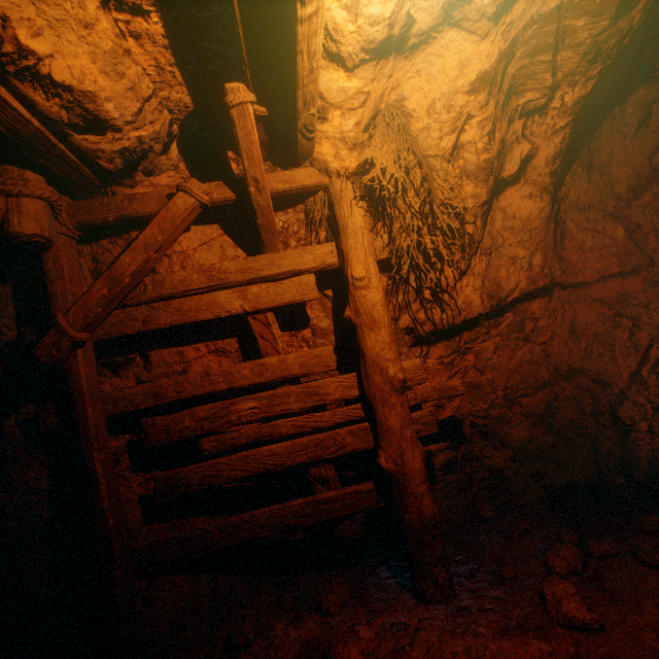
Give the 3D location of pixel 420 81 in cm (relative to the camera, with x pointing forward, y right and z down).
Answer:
(279, 77, -209)

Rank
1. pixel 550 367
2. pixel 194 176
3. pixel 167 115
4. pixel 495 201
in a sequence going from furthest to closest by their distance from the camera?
pixel 550 367, pixel 495 201, pixel 194 176, pixel 167 115

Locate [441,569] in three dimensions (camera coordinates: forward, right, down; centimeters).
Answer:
(279, 95, 203)

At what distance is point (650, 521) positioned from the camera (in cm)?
316

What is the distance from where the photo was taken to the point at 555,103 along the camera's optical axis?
3.09 metres

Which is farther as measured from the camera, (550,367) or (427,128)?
(550,367)

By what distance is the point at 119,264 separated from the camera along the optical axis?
2.71 meters

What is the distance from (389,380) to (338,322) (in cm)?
103

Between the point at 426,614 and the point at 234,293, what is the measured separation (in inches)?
124

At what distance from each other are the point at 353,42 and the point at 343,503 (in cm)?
363

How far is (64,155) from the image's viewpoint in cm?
248

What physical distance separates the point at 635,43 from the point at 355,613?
5.65 meters

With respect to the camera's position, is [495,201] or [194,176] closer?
[194,176]

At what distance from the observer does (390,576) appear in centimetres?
334

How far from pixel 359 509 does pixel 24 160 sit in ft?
13.2

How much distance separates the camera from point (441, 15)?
2.41 metres

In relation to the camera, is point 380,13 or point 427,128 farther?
point 427,128

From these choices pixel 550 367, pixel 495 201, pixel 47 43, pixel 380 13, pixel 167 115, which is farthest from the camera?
pixel 550 367

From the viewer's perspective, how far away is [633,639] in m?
2.25

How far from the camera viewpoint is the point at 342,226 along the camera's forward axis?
3.05 m

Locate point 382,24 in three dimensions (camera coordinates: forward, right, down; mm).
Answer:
(2207, 355, -2045)

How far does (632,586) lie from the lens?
260 cm

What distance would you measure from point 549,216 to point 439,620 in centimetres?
405
